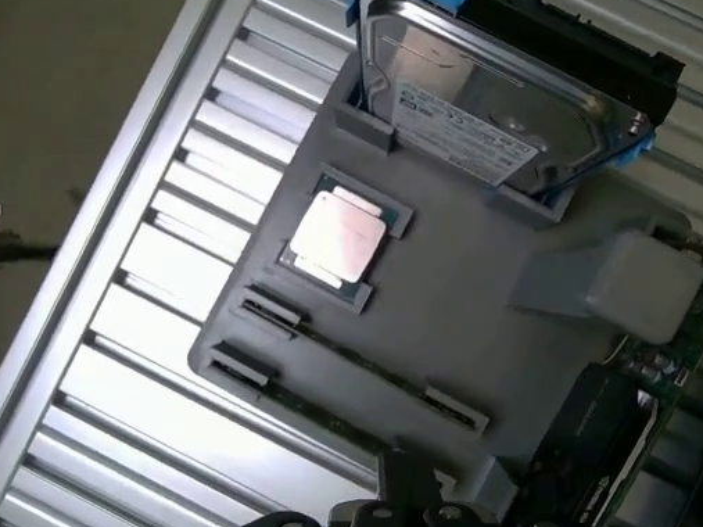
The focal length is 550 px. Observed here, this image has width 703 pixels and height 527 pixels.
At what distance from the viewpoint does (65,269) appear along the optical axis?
1.048 ft

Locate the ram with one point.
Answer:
(358,352)

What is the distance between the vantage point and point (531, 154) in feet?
0.704

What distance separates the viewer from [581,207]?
0.990 ft

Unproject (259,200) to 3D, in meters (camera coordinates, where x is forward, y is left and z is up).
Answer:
(0.318, 0.053, 0.037)

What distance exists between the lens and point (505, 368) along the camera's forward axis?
0.299 metres

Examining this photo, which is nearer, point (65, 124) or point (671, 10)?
point (671, 10)

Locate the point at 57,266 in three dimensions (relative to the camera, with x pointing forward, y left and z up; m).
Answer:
(0.320, 0.172, -0.002)

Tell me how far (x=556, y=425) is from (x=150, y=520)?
0.766 ft

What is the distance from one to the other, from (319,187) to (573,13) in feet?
0.600

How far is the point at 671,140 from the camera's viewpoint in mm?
311

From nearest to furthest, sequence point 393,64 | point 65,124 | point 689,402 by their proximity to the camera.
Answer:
point 393,64 → point 689,402 → point 65,124

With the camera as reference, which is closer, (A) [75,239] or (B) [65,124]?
(A) [75,239]

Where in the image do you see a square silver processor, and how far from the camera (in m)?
(334, 236), 0.294 m

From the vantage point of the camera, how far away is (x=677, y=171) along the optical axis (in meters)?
0.310

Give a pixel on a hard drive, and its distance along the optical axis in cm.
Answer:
(494, 106), 18.9 cm

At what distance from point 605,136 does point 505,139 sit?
4.6 centimetres

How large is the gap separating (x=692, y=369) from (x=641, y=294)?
0.085 meters

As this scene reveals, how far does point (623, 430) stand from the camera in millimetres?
225

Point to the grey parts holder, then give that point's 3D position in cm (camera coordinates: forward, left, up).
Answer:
(473, 272), at (30.2, -6.8, -0.5)

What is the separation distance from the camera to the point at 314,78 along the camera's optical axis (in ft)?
1.047
